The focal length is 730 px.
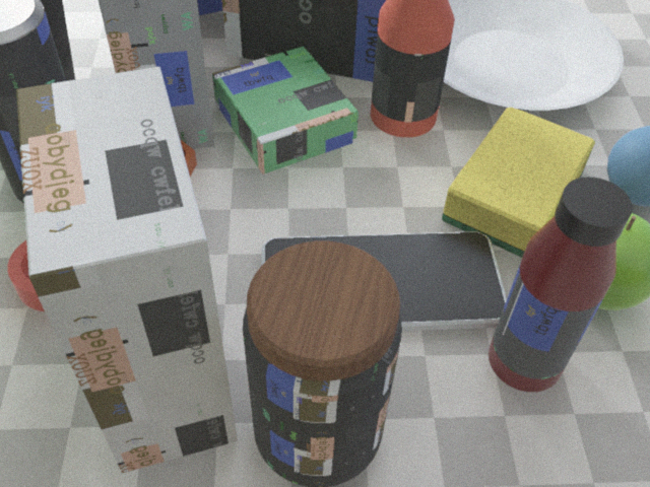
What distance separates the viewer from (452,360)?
417 millimetres

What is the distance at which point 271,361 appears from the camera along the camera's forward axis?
0.945ft

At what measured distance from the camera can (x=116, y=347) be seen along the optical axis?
28.7 centimetres

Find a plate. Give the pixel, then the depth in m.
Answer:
(531, 53), 0.602 m

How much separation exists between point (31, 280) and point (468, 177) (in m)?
0.30

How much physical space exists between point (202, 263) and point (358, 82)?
34.8 centimetres

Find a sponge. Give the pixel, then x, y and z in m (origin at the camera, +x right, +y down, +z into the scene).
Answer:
(516, 179), at (0.123, -0.042, 0.468)

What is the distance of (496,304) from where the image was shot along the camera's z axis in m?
0.43

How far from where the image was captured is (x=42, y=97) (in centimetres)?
30.2

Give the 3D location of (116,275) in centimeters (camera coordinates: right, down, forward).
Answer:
(-7.3, 1.1, 25.5)

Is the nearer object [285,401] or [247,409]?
[285,401]

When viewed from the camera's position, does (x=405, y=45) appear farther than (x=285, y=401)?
Yes

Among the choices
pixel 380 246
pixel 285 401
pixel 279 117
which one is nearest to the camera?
pixel 285 401

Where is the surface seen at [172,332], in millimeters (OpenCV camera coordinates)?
(-61, 35, 291)

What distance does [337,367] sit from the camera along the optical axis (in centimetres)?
27.8

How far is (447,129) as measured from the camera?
0.54 metres

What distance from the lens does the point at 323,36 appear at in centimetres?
55.7

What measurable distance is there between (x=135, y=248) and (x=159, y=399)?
3.97 inches

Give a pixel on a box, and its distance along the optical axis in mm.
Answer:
[125,264], 253 mm

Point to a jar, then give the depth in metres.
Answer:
[321,360], 0.276 metres

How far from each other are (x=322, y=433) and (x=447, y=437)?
3.92 inches
